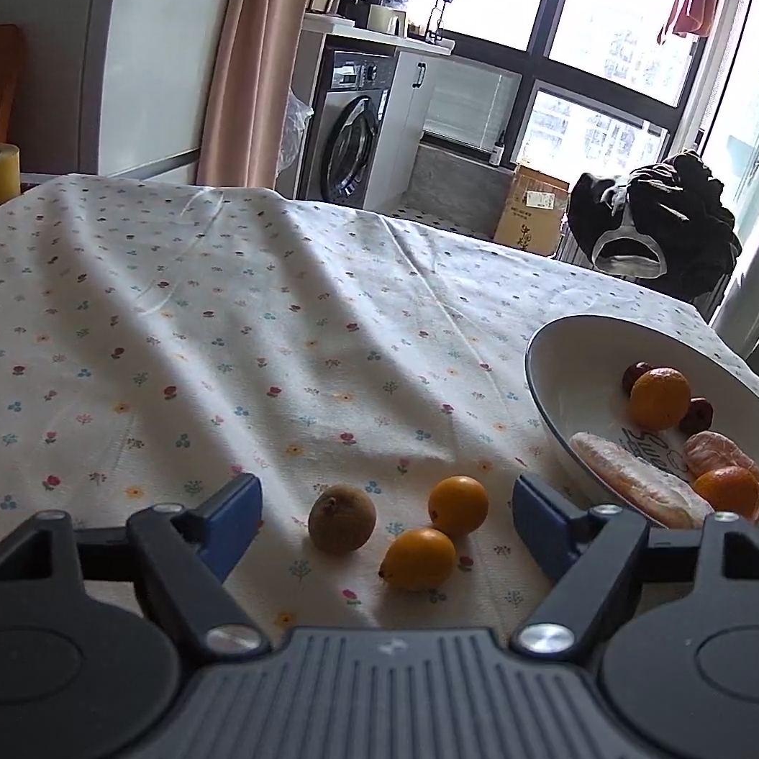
<question>Which is farther away in this picture, the white bowl at pixel 577,357 or the brown round fruit at pixel 342,520? Answer in a sentence.</question>
<answer>The more distant is the white bowl.</answer>
<question>How far should the jaws open to grab the small orange fruit at pixel 457,500? Tell me briefly.</question>
<answer>Best guess: 2.5 centimeters.</answer>
